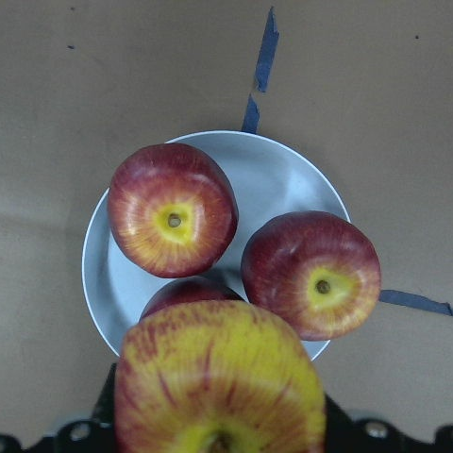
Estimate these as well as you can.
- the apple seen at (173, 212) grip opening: 7.1 centimetres.
